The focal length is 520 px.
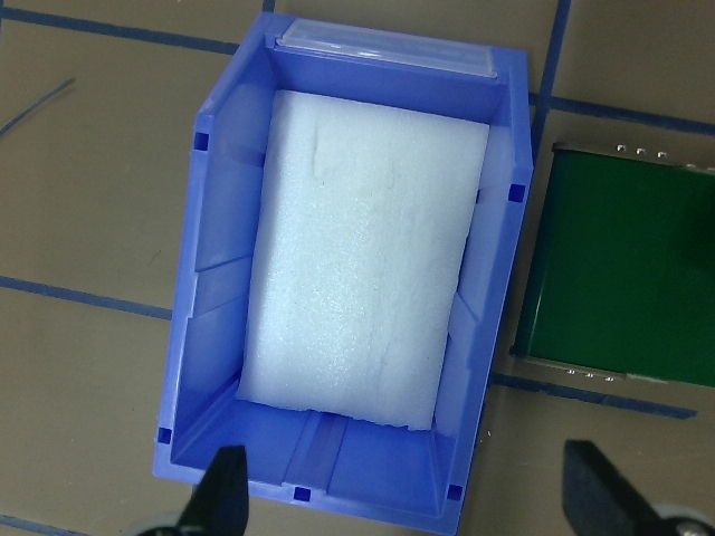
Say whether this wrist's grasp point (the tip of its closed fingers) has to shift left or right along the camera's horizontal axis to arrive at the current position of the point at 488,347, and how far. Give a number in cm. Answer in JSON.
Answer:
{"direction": "right", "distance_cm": 6.7}

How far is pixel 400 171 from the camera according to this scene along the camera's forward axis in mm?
417

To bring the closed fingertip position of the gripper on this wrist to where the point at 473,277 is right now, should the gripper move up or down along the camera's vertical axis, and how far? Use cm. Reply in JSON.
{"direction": "up", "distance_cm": 5.1}

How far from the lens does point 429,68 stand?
1.211 ft

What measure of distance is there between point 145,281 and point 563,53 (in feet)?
1.354

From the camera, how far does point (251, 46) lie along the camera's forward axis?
36.4 cm

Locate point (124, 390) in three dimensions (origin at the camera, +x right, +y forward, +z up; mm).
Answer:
(-224, 485, -116)

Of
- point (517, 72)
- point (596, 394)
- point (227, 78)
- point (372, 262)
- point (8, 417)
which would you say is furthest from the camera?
point (8, 417)

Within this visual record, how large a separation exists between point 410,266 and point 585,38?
9.26 inches

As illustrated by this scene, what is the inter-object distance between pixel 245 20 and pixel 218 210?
0.190 m

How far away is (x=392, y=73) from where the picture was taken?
376mm

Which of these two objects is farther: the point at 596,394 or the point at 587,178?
the point at 596,394

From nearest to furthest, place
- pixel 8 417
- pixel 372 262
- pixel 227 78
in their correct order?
pixel 227 78, pixel 372 262, pixel 8 417

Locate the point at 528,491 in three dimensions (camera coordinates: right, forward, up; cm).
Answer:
(15.1, 46.8, -20.4)

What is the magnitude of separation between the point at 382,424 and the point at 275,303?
13.8 centimetres

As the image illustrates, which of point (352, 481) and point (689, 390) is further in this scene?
point (689, 390)

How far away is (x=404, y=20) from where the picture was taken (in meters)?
0.430

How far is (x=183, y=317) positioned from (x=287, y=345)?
0.389ft

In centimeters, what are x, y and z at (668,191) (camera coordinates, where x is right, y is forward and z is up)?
(21.8, 36.6, 5.4)

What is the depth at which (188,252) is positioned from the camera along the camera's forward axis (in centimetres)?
33.4

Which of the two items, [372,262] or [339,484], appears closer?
[339,484]

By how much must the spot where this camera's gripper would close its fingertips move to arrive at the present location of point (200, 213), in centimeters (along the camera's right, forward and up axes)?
(-11.6, 17.1, 9.3)

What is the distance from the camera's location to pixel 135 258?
1.544 feet

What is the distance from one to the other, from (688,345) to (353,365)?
0.838 feet

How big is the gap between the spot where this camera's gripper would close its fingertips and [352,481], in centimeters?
22.4

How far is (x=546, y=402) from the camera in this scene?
0.458 metres

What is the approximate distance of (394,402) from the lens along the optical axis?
438mm
